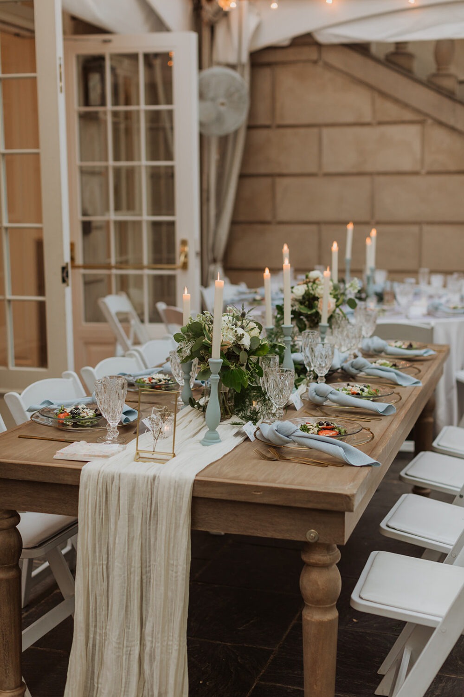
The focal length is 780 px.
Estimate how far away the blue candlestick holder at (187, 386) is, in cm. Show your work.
Endpoints: (186, 362), (186, 405)
Real size ~ 13.7 cm
Apparent size = 405 - 362 = 43 px
Depth = focal length * real size / apparent size = 780 * 13.7 / 43 = 248.5 cm
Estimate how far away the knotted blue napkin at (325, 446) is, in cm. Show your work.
Endpoints: (256, 430), (380, 464)
Real size ~ 34.0 cm
Apparent size = sqrt((380 - 256)**2 + (464 - 430)**2) = 129 px
Depth = focal length * real size / apparent size = 780 * 34.0 / 129 = 205.6 cm
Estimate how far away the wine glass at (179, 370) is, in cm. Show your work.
Endpoints: (170, 351), (191, 388)
Real size ~ 13.9 cm
Apparent size = sqrt((191 - 170)**2 + (388 - 351)**2) = 43 px
Depth = focal length * real size / apparent size = 780 * 13.9 / 43 = 252.1 cm
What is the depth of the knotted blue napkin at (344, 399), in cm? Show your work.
Endpoints: (308, 392), (395, 407)
Real size ~ 28.8 cm
Apparent size = sqrt((395 - 308)**2 + (407 - 392)**2) = 88 px
Depth = focal length * real size / apparent size = 780 * 28.8 / 88 = 255.3 cm
